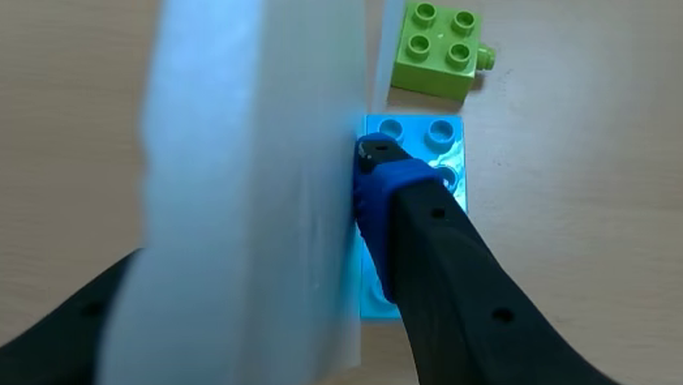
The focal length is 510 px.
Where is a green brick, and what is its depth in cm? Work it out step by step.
Position in the image: (441, 51)
Endpoints: (437, 96), (455, 9)
Span in pixels = sqrt((455 - 437)^2 + (96 - 9)^2) = 89 px
True span: about 3.6 cm
Distance = focal length * true span / span in pixels = 510 * 3.6 / 89 = 20.6 cm
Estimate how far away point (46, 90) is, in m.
0.214
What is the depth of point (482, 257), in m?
0.080
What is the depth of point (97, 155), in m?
0.204
